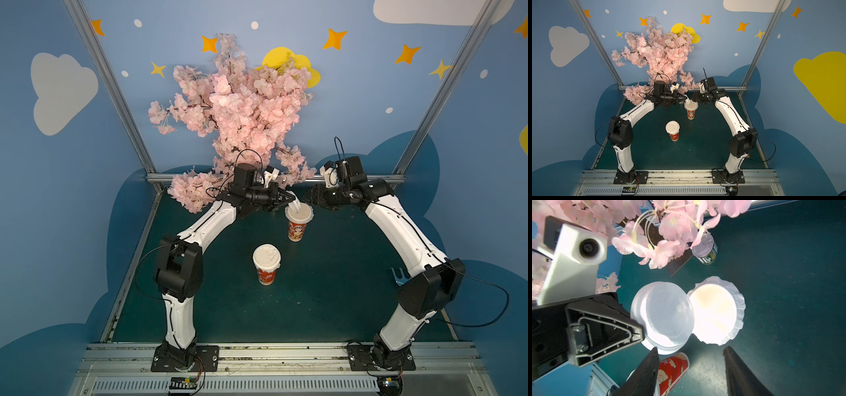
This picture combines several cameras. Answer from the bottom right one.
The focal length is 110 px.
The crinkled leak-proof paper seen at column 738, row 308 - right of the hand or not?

Yes.

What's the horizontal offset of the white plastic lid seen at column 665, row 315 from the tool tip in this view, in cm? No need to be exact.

Should be 3 cm left.

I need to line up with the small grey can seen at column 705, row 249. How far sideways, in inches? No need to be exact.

Probably 2 in right.

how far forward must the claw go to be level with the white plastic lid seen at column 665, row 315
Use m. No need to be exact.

The white plastic lid seen at column 665, row 315: 0.04 m.

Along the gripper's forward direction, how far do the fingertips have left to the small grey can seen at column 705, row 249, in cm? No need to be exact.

Approx. 31 cm.

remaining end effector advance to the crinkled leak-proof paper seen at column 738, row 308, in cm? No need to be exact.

About 9 cm.

